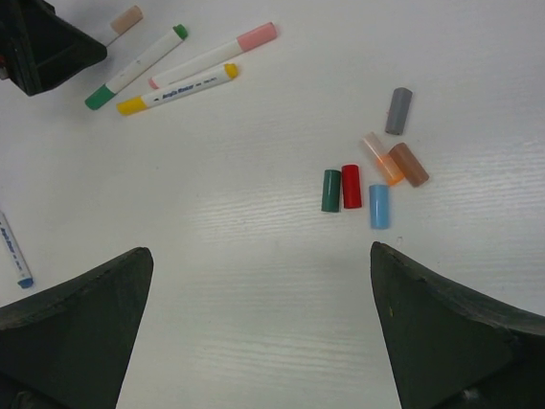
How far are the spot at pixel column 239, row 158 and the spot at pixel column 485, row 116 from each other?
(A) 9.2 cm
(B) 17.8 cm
B
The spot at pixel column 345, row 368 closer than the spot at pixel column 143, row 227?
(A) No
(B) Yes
B
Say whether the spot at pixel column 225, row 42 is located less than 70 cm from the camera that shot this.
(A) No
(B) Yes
B
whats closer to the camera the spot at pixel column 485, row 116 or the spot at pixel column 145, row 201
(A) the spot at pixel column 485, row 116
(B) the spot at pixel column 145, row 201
A
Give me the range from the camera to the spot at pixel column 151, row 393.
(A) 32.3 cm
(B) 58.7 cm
A
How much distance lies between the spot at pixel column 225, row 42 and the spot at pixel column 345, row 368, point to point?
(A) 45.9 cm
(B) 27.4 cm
B
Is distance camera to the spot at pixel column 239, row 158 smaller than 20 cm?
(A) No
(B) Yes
A
